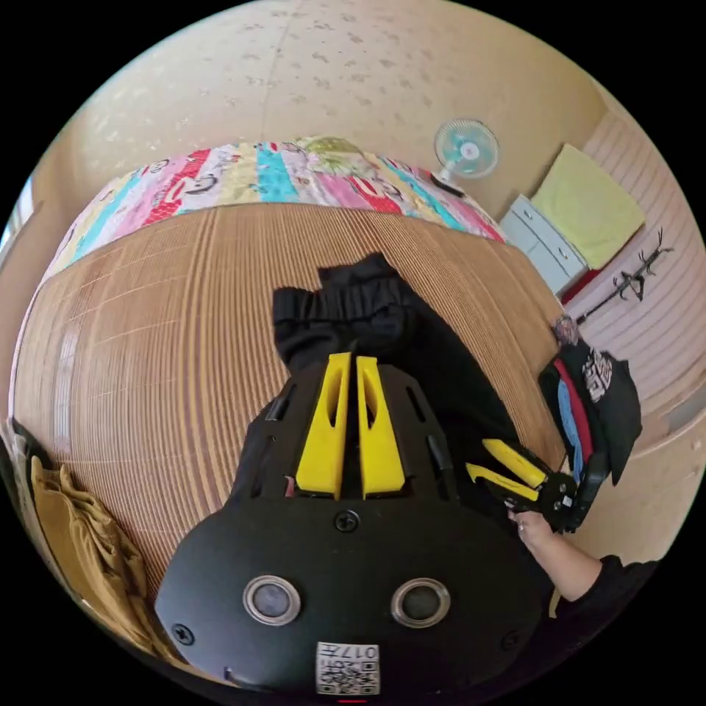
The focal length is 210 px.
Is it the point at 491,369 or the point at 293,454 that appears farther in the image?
the point at 491,369

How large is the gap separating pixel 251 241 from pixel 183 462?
39.8 centimetres

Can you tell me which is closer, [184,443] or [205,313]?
[184,443]

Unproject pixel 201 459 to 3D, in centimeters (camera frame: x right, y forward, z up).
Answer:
(-18.3, 18.8, -11.8)

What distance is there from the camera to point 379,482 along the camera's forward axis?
61 mm

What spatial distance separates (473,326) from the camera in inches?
16.99

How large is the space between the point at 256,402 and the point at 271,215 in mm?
435

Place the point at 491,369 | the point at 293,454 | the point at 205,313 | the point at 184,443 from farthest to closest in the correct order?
1. the point at 491,369
2. the point at 205,313
3. the point at 184,443
4. the point at 293,454

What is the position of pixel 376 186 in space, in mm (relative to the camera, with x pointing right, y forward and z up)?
(80, 646, 686)

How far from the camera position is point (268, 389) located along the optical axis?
248 millimetres

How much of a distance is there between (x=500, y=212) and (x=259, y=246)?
7.620ft

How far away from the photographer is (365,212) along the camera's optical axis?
1.678 feet

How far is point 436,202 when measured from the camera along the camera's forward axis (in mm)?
747

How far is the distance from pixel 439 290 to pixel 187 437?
543 millimetres

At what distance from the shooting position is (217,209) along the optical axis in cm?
36.3

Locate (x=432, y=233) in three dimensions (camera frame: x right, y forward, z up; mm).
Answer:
(247, 572, 411)

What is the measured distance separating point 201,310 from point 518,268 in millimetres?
1115

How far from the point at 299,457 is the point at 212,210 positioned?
60.1cm

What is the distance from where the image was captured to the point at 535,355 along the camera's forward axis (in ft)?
1.56

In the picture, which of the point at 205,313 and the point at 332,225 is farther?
the point at 332,225

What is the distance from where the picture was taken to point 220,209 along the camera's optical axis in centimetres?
36.5

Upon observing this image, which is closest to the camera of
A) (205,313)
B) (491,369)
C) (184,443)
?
(184,443)

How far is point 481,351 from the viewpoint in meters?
0.40
